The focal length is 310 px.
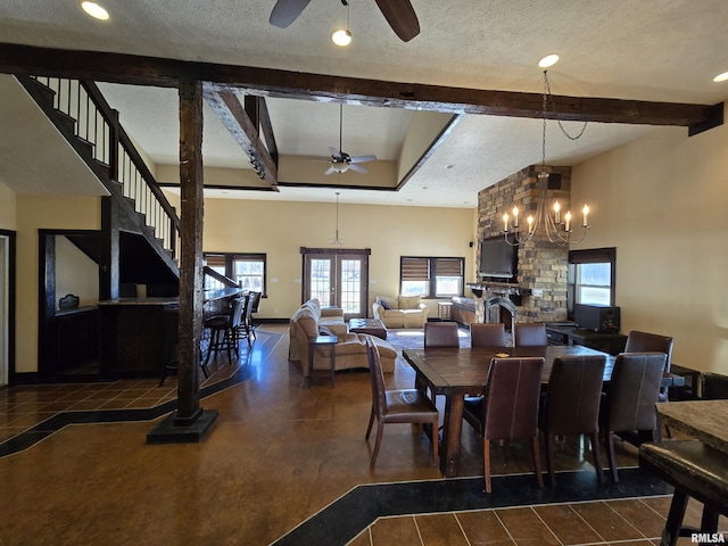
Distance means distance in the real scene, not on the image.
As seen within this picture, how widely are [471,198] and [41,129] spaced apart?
303 inches

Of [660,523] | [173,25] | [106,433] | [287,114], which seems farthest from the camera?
[287,114]

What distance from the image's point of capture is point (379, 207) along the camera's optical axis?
893 centimetres

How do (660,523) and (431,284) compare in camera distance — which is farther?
(431,284)

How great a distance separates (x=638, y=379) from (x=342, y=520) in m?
2.36

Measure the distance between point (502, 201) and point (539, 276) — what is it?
1.70 metres

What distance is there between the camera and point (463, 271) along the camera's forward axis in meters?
9.29

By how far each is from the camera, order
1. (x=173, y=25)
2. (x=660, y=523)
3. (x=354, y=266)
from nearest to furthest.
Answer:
(x=660, y=523) → (x=173, y=25) → (x=354, y=266)

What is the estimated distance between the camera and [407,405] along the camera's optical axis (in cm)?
259

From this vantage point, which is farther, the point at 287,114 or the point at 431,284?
the point at 431,284

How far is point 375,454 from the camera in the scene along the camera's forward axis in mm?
2422

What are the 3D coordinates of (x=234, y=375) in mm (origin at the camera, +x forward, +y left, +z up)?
(4438, 1864, -1486)

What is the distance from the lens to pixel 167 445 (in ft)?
8.83

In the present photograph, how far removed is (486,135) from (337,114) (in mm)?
2866

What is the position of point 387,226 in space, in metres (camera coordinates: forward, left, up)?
(8.95, -0.68, 1.34)

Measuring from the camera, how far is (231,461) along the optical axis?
2490 mm

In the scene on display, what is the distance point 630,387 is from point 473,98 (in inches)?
115

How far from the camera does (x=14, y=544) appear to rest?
174 centimetres

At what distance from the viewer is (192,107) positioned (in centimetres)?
283

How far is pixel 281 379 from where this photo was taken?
14.3 feet

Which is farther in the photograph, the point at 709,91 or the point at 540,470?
the point at 709,91

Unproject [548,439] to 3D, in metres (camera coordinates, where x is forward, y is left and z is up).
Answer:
(2.30, -1.38, -1.25)

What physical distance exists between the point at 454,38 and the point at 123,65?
288 cm
